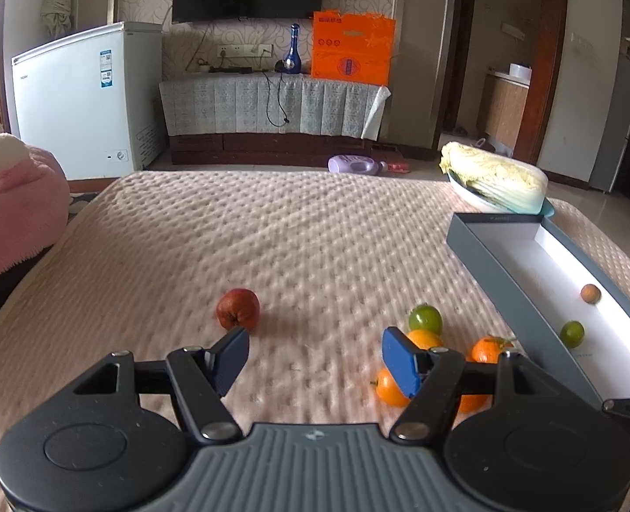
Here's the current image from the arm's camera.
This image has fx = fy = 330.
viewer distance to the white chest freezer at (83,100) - 1.20 m
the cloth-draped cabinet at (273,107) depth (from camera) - 1.54 m
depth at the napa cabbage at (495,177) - 0.45 m
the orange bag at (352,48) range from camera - 1.38 m
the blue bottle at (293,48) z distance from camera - 1.59 m
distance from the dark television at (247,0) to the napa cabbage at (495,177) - 1.81 m
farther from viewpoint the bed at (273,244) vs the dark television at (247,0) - the dark television
